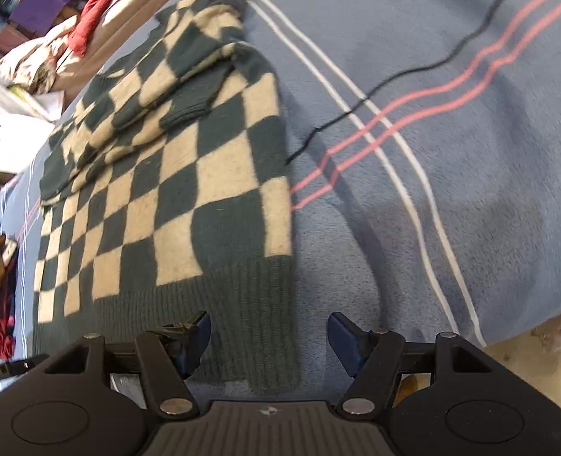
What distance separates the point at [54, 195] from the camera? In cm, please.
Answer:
Roughly 38.2 centimetres.
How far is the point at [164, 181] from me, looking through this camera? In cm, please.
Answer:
The camera is 25.7 centimetres from the point at [164, 181].
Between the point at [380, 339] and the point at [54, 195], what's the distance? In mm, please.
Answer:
Best guess: 485 millimetres.
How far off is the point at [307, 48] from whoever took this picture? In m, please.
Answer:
0.224 metres, roughly.
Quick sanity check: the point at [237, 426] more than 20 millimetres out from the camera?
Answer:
yes
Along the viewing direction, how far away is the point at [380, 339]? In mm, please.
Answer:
The point at [380, 339] sits about 91 millimetres away.
